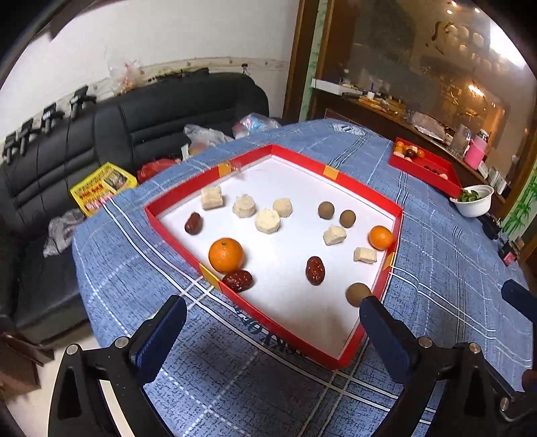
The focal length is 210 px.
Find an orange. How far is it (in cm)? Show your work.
Pixel: (226, 254)
Opposite edges: (209, 262), (242, 249)
Size in pixels = √((242 - 209)² + (262 - 249)²) = 35 px
Actual size ≈ 3.2 cm
Depth = focal length · actual size / size in pixels = 210 · 3.2 / 35 = 19.2 cm
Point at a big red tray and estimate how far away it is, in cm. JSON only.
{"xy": [315, 319], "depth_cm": 17.4}
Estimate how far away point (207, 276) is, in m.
0.180
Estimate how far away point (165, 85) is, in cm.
76.4
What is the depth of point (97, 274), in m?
0.160
